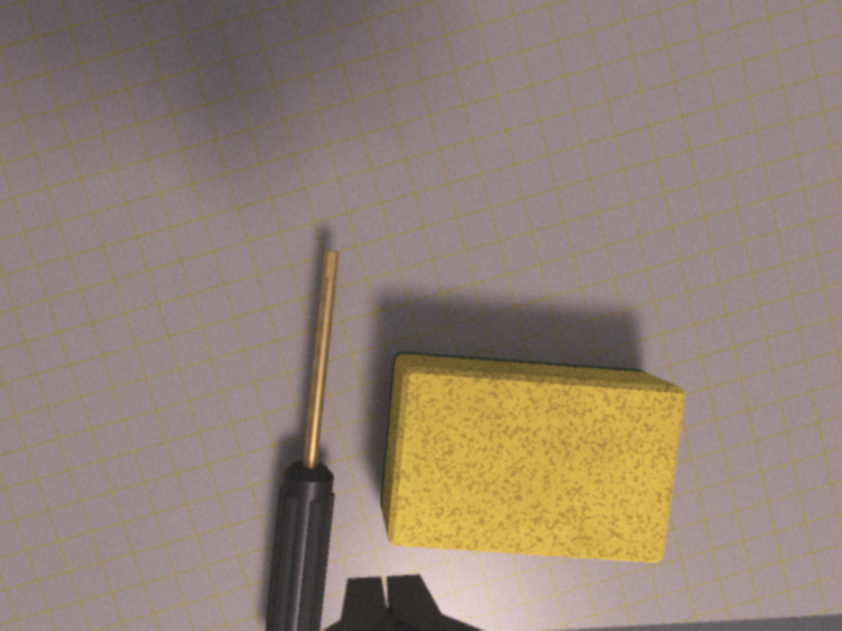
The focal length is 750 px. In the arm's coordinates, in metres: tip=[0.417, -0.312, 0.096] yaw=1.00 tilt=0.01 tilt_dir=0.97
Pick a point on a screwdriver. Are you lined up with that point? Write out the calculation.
Screwdriver: at (305, 498)
Where the gripper would land: (352, 428)
Error right in the image ≈ -0.020 m
Error up in the image ≈ -0.021 m
Image right, in the arm's axes = (cos(yaw), sin(yaw)) = (cos(1.00), sin(1.00)) = (0.540, 0.841)
Image up, in the arm's axes = (-sin(yaw), cos(yaw)) = (-0.841, 0.540)
Move = error right × image right + error up × image up = -0.020 × (0.540, 0.841) + (-0.021) × (-0.841, 0.540) = (0.007, -0.028) m
New position = tip + move = (0.417, -0.312) + (0.007, -0.028) = (0.424, -0.340) m
Distance to move = √(0.007² + (-0.028)²) = 0.029 m
Lined up (within 0.02 m)? 0.029 ≥ 0.02, so no
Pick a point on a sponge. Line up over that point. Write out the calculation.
Sponge: at (529, 458)
Where the gripper would land: (352, 428)
Error right in the image ≈ 0.061 m
Error up in the image ≈ -0.004 m
Image right, in the arm's axes = (cos(yaw), sin(yaw)) = (cos(1.00), sin(1.00)) = (0.540, 0.841)
Image up, in the arm's axes = (-sin(yaw), cos(yaw)) = (-0.841, 0.540)
Move = error right × image right + error up × image up = 0.061 × (0.540, 0.841) + (-0.004) × (-0.841, 0.540) = (0.036, 0.049) m
New position = tip + move = (0.417, -0.312) + (0.036, 0.049) = (0.453, -0.263) m
Distance to move = √(0.036² + 0.049²) = 0.061 m
Lined up already (within 0.02 m)? 0.061 ≥ 0.02, so no
